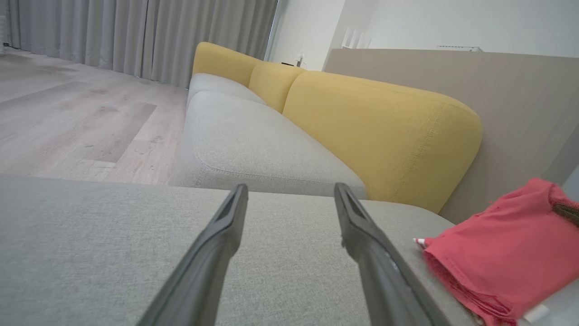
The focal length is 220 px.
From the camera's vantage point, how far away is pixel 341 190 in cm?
9.7

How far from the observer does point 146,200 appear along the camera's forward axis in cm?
27.3

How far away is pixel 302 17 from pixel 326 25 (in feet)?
2.02

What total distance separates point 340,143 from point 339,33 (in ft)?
4.02

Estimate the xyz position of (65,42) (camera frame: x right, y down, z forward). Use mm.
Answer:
(-2652, -1542, 2448)

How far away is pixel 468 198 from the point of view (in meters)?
0.77

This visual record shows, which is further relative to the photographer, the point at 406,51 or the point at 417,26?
the point at 417,26

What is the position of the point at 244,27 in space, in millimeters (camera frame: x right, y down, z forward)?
(-633, -2054, 3075)

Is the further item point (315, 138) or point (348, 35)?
point (348, 35)

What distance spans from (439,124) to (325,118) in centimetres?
53.6

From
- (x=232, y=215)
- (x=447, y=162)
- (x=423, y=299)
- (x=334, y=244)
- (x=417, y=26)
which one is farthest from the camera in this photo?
(x=417, y=26)

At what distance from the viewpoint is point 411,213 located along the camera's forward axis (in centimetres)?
52.6

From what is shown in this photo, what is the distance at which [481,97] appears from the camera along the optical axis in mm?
774

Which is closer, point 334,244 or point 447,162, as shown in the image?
point 334,244

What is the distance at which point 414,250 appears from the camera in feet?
1.12

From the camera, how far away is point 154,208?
0.26 metres

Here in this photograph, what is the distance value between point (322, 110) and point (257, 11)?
279.8cm

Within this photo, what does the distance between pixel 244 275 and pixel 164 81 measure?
3555 millimetres

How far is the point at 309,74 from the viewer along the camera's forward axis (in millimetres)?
1388

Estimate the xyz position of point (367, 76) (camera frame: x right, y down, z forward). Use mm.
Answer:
(471, -582, 1328)

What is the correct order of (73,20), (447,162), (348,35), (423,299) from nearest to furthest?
(423,299), (447,162), (348,35), (73,20)

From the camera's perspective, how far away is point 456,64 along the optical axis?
2.841 ft

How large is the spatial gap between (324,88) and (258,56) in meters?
2.59
